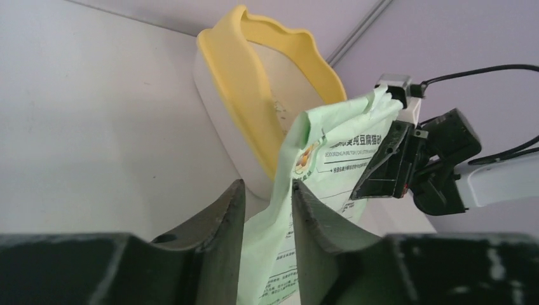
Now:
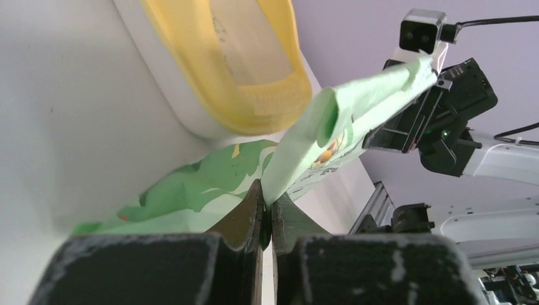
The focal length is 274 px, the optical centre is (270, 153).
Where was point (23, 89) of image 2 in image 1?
[138, 162]
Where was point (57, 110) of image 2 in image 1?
[157, 176]
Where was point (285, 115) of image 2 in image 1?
hidden
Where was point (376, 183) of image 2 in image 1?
hidden
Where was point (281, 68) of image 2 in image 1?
hidden
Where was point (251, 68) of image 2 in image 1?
hidden
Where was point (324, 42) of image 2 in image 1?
hidden
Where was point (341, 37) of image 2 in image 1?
hidden
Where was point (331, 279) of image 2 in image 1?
on the gripper
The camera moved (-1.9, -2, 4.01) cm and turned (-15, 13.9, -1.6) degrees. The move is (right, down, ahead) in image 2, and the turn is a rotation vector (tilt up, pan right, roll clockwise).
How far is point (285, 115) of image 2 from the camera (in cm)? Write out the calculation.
Match in image 1: hidden, so can't triangulate
Depth by eye ~ 40.9 cm
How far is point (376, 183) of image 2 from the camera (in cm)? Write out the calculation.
Match in image 1: hidden, so can't triangulate
Depth by eye ~ 86.0 cm
